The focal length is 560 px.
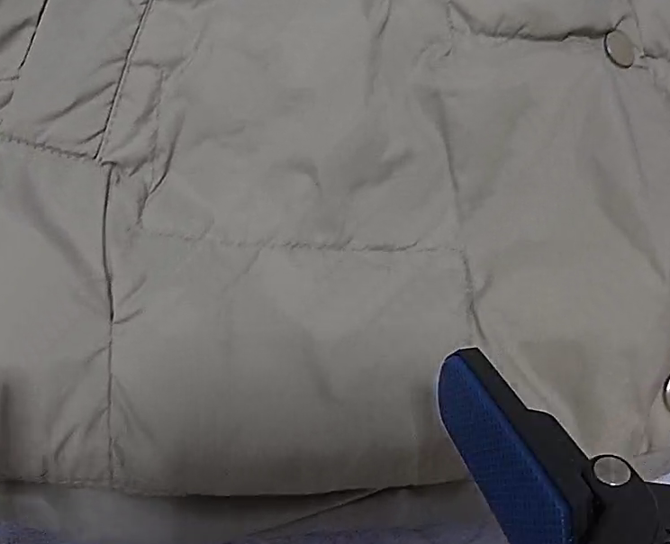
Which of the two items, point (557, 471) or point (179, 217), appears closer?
point (557, 471)

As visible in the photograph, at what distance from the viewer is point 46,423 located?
0.404 feet

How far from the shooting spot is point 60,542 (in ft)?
0.47

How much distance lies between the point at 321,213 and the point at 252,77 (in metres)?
0.05

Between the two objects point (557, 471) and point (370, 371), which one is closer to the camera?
point (557, 471)

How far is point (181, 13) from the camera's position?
0.532 feet

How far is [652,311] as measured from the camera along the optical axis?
0.16 meters

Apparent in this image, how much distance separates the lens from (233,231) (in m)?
0.16

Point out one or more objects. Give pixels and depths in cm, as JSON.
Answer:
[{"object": "tan puffer jacket", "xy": [337, 79], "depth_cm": 16.5}, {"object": "snap buttons", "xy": [622, 48], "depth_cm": 18.1}]

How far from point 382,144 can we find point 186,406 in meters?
0.09

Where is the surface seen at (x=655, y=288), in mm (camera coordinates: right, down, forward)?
(105, 9, 159)

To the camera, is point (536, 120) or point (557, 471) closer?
point (557, 471)

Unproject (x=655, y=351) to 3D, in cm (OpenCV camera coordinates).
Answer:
(10.2, 2.8, 15.3)

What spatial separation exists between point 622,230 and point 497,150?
0.165 ft

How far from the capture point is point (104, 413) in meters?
0.13

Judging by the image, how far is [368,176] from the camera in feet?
0.54

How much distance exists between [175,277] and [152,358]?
2.5 centimetres

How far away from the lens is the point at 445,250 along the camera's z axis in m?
0.16
